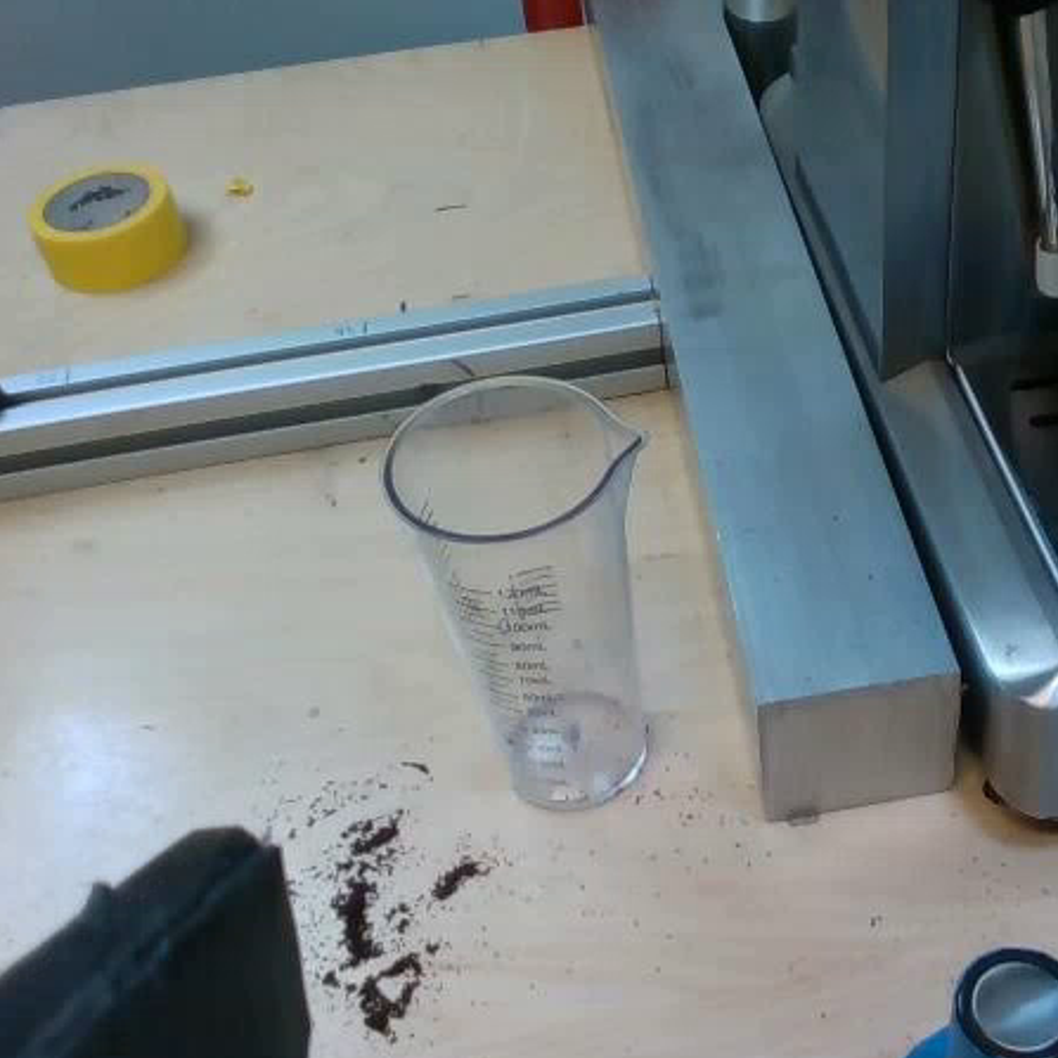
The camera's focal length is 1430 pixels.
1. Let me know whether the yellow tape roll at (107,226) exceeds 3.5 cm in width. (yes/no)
yes
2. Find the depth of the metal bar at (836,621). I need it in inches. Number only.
14.3
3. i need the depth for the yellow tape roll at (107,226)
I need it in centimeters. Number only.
56.3
